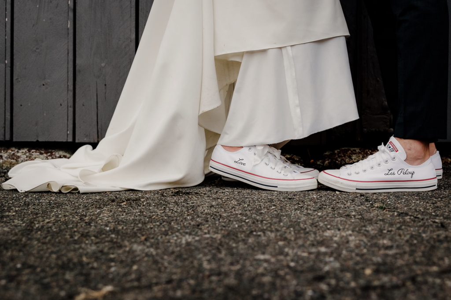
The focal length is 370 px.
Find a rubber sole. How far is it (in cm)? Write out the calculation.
Position in the image: (375, 185)
Endpoints: (318, 180), (436, 187)
Span in the image = sqrt((436 - 318)^2 + (187 - 180)^2) = 118 px
True span ≈ 29.0 cm
Depth = focal length * true span / span in the image = 370 * 29.0 / 118 = 90.9 cm
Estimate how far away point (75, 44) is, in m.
1.319
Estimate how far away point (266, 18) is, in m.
0.938
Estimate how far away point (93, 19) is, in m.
1.308
